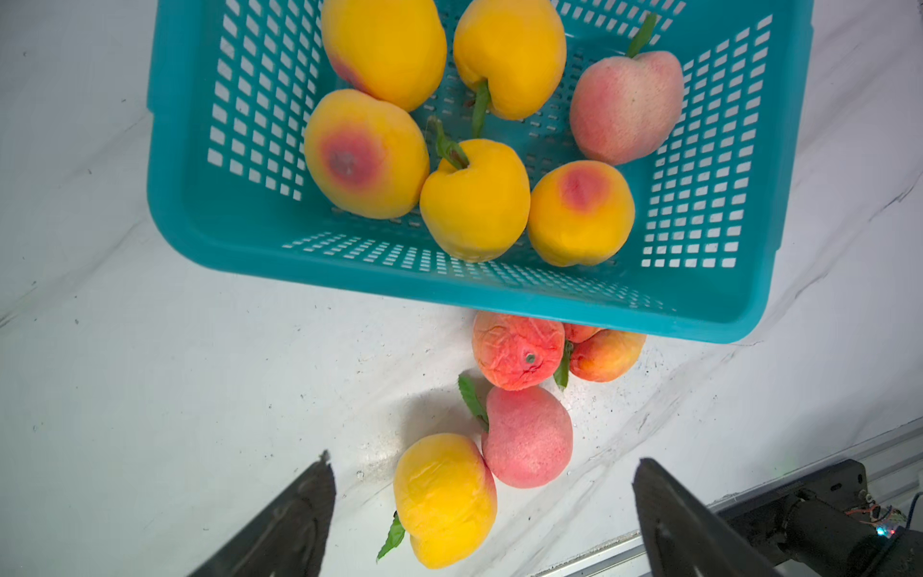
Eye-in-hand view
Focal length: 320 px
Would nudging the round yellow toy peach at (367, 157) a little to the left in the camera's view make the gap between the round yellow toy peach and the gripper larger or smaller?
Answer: larger
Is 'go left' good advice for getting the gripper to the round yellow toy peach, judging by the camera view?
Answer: yes
